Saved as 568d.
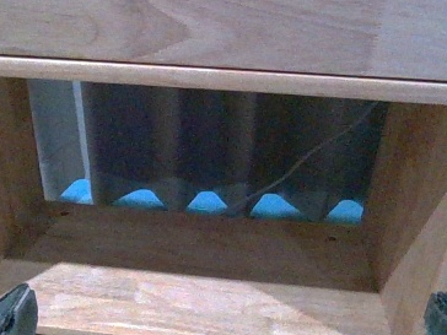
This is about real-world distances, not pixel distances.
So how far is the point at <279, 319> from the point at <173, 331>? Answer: About 13.8 centimetres.
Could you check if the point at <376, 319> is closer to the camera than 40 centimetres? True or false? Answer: False.
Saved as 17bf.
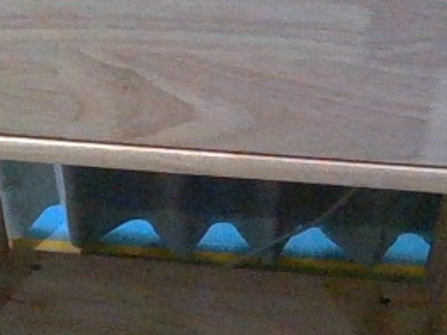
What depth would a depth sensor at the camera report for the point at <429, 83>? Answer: About 42.3 centimetres.
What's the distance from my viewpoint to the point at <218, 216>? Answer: About 102.1 centimetres.
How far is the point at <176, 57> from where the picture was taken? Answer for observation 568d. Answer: About 41.0 centimetres.
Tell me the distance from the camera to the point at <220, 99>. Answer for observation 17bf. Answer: About 44.1 centimetres.
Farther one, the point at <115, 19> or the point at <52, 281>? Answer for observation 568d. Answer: The point at <52, 281>.
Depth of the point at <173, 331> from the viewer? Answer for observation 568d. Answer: About 59.9 centimetres.
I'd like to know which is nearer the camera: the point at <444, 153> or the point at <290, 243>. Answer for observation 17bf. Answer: The point at <444, 153>.
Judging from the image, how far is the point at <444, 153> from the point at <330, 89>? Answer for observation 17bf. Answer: About 8.9 centimetres.
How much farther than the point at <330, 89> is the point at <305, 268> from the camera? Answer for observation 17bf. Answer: About 60.9 centimetres.
